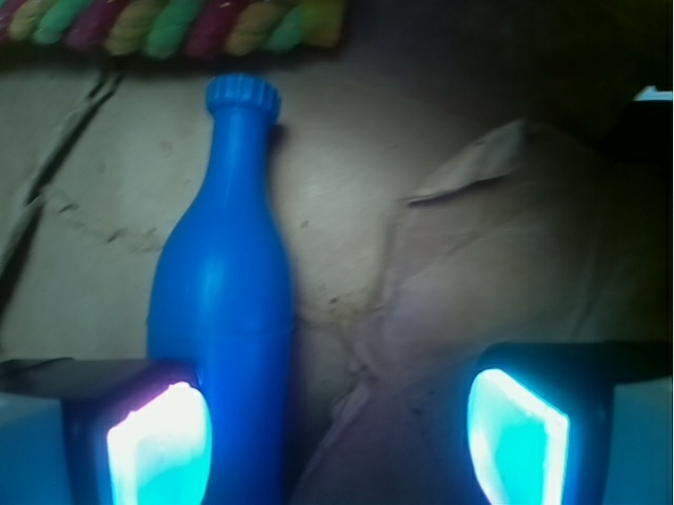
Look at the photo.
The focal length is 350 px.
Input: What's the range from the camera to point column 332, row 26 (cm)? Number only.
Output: 9.0
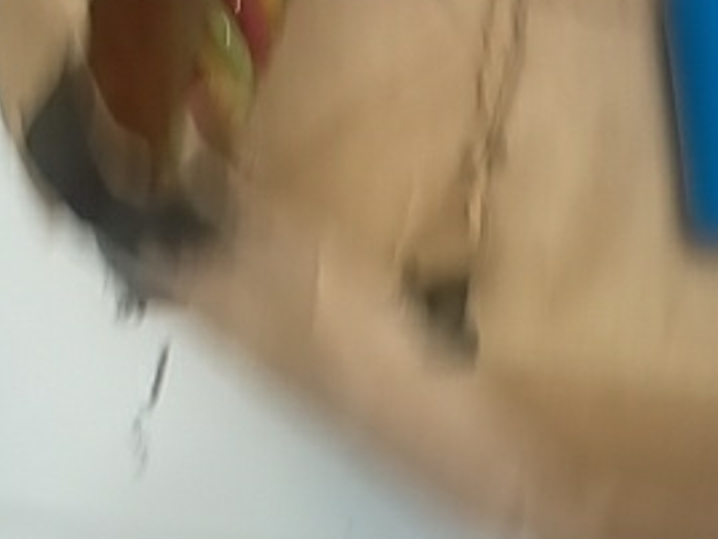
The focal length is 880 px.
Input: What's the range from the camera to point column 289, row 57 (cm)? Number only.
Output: 25.6
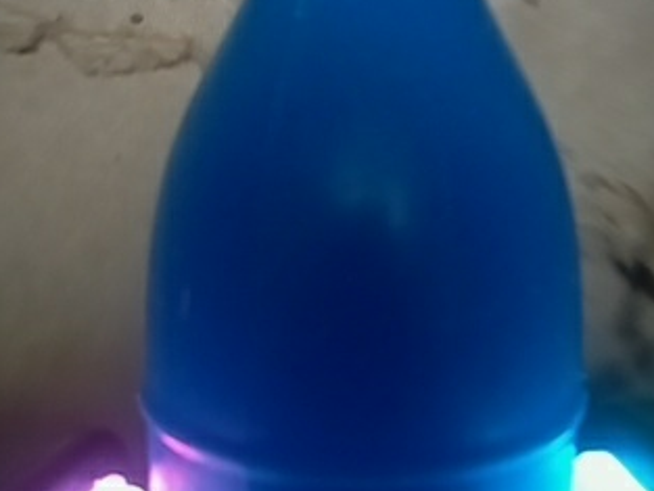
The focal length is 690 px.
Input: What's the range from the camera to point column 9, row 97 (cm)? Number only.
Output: 7.8
